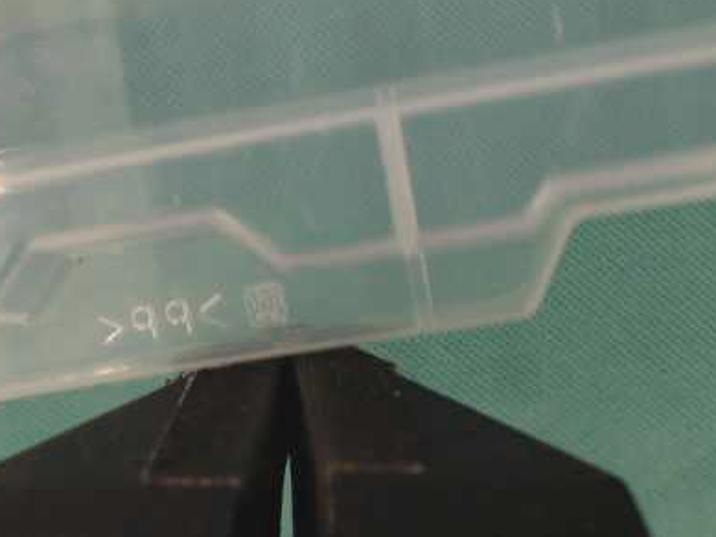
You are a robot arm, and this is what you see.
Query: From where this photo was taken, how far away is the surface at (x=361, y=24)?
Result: 23.3 centimetres.
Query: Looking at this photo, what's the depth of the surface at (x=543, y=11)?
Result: 23.7 centimetres.
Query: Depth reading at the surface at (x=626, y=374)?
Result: 25.5 centimetres.
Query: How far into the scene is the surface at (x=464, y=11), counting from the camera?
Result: 23.5 centimetres.
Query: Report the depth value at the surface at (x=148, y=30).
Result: 22.9 centimetres.
